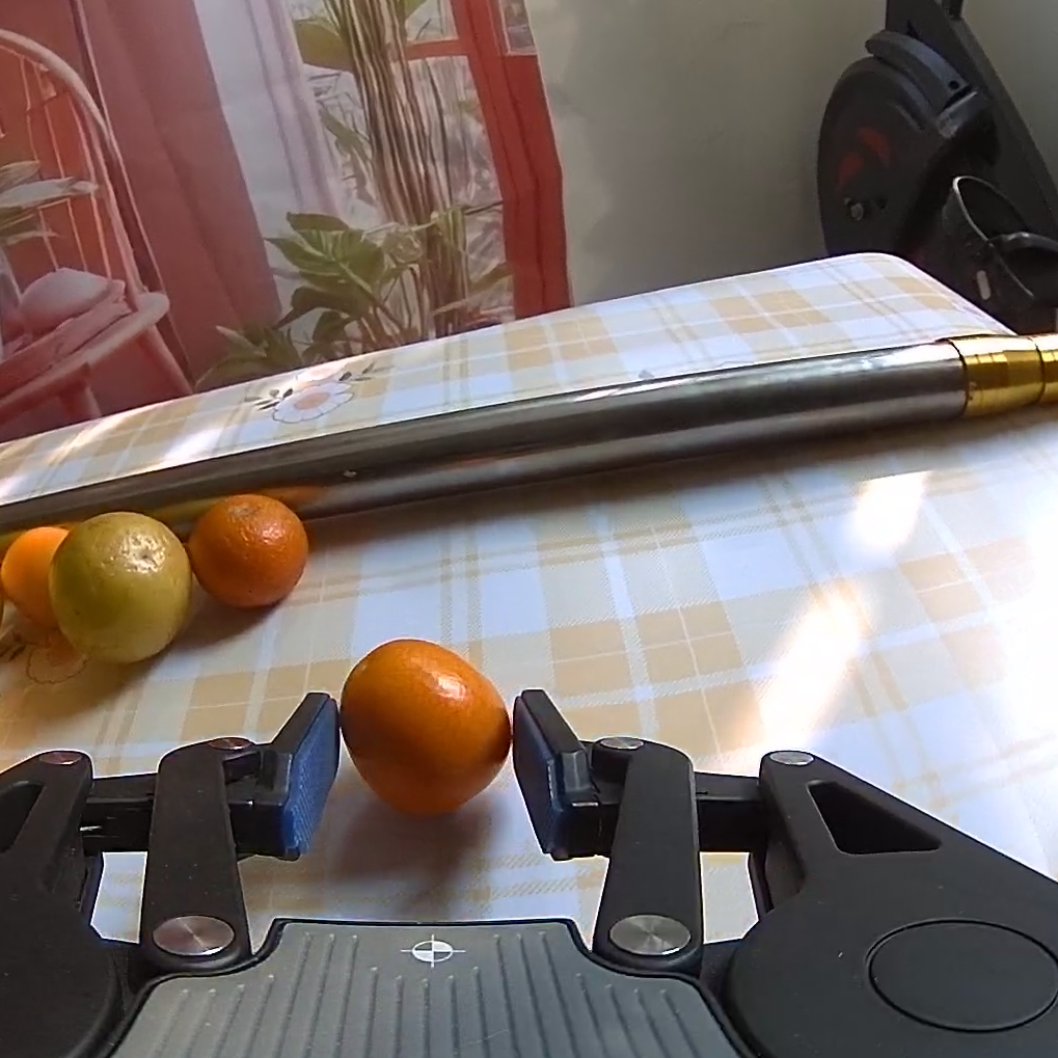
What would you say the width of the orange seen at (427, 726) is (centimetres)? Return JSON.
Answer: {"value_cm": 3.3}
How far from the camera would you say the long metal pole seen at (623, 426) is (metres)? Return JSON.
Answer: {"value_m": 0.243}
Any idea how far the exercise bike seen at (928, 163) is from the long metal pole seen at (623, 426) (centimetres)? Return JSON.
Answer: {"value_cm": 81.5}
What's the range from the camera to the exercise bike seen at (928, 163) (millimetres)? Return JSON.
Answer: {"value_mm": 707}
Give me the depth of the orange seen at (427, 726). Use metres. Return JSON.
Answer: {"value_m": 0.135}
